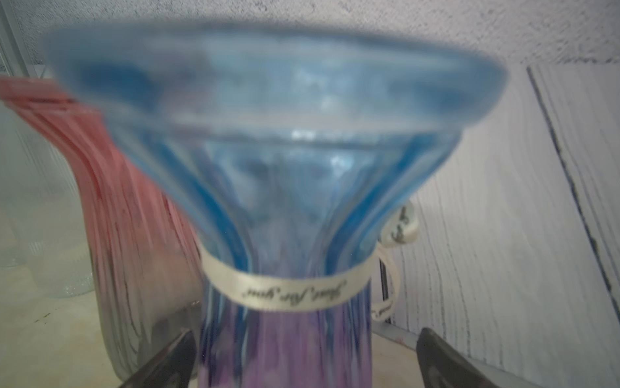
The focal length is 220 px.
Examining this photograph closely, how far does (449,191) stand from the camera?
0.212 meters

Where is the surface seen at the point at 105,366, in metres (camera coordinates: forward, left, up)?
(0.187, 0.180, -0.141)

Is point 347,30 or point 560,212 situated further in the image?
point 347,30

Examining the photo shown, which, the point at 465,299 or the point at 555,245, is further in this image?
the point at 465,299

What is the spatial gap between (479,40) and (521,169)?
0.112 metres

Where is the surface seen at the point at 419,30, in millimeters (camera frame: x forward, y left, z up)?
(222, -106, 148)

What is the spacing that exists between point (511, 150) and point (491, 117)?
1.25 inches

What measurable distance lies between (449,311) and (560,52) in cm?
22.9

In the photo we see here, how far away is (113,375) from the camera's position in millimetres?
181

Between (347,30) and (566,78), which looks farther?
(347,30)

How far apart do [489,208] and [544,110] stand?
8.5 centimetres

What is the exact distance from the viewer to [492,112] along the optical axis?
0.201 metres

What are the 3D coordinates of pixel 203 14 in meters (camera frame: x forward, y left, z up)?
(0.313, 0.148, 0.230)

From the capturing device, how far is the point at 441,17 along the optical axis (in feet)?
0.695

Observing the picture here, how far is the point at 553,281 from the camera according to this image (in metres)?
0.183

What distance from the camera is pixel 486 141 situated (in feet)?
0.661

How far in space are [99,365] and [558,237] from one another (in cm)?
40.1

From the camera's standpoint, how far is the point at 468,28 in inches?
8.07

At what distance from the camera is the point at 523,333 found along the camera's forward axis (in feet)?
0.643

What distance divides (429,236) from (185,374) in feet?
0.724

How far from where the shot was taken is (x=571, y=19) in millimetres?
177
